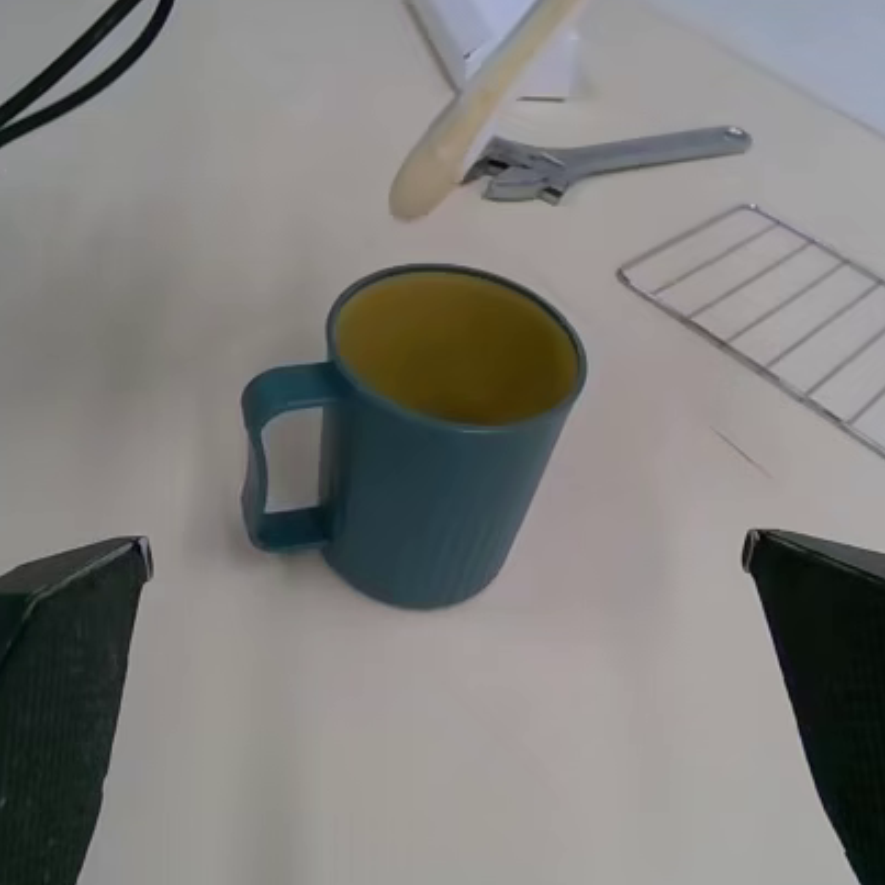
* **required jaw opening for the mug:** 8.8cm
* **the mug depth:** 30.8cm
